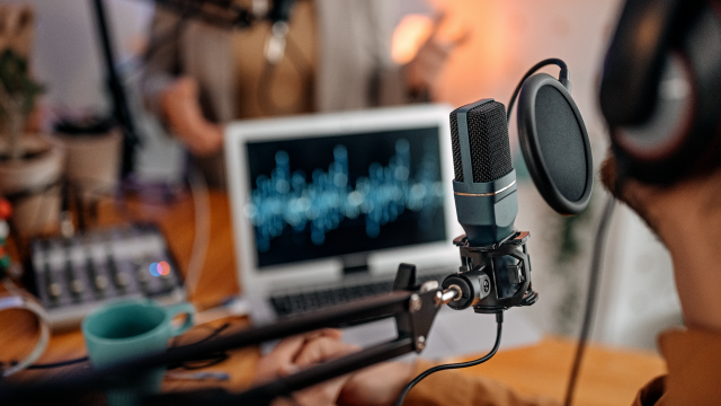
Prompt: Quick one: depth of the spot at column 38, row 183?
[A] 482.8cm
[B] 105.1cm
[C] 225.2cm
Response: B

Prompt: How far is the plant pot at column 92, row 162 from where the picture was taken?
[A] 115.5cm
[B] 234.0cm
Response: A

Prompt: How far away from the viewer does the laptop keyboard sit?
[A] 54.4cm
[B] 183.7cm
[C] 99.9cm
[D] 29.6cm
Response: C

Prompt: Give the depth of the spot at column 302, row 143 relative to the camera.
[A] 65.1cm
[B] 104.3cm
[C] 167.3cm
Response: B

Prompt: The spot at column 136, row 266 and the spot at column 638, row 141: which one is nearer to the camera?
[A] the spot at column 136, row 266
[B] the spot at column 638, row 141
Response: B

